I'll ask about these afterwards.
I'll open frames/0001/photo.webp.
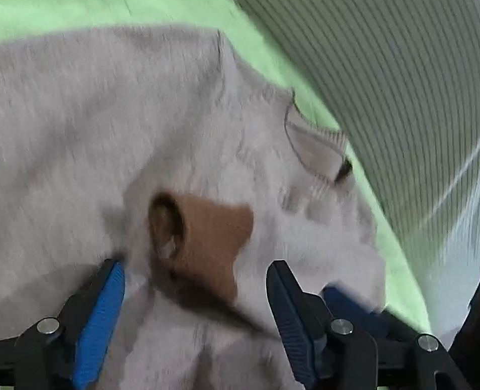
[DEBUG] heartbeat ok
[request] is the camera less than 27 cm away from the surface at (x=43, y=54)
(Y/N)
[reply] Y.
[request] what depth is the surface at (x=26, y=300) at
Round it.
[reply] Looks like 11 cm.
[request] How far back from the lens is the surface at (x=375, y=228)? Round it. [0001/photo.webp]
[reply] Depth: 43 cm.
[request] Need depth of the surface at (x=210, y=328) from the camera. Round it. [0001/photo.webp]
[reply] Close to 18 cm.
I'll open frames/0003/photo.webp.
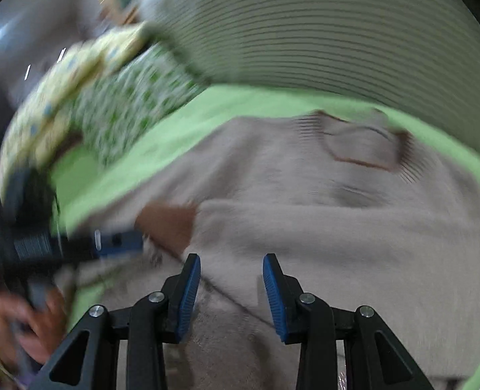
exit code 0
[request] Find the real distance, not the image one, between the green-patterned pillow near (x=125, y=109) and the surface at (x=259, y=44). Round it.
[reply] It's about 32 cm.
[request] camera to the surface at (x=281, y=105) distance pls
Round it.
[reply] It's 30 cm away.
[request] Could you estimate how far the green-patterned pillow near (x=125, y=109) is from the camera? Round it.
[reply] It's roughly 39 cm from the lens.
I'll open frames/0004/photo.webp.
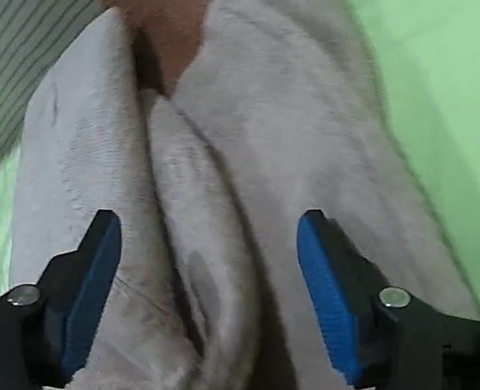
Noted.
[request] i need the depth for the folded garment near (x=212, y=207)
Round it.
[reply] The depth is 16 cm.
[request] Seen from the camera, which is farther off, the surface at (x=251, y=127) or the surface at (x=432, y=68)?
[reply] My answer is the surface at (x=251, y=127).
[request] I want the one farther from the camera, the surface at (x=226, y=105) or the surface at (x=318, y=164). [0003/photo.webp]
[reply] The surface at (x=226, y=105).
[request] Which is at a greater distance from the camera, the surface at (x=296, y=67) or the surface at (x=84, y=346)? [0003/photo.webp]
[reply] My answer is the surface at (x=296, y=67).
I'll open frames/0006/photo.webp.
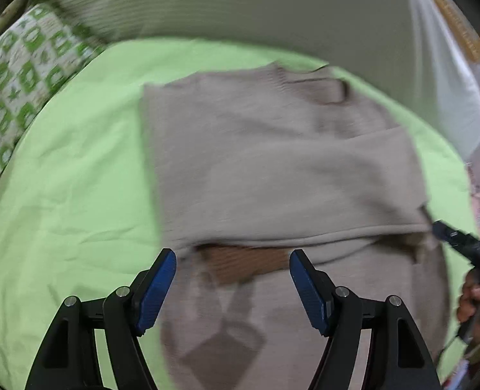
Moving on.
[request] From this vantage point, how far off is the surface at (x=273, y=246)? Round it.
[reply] About 17 cm.
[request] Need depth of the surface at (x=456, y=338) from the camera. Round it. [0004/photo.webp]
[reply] It's about 8 cm away.
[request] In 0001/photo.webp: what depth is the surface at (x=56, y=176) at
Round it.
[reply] Estimated at 14 cm.
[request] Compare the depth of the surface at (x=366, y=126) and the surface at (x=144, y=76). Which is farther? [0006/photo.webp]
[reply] I think the surface at (x=366, y=126).
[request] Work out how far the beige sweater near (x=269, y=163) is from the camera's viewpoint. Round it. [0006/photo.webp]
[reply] Estimated at 19 cm.
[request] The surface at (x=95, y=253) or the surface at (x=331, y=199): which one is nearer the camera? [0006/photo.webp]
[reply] The surface at (x=95, y=253) is in front.
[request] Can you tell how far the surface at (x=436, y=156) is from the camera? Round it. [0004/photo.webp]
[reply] It's about 13 cm away.
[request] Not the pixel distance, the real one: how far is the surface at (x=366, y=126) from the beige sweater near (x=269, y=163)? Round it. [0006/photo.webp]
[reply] Close to 22 cm.
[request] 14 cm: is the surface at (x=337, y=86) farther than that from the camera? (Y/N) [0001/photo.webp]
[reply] Y.
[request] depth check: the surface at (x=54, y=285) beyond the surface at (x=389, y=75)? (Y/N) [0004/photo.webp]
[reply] N.
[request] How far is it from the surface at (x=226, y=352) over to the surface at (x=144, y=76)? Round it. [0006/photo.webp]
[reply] 32 cm or so.
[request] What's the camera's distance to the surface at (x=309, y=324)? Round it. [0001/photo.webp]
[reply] 9 cm, roughly.
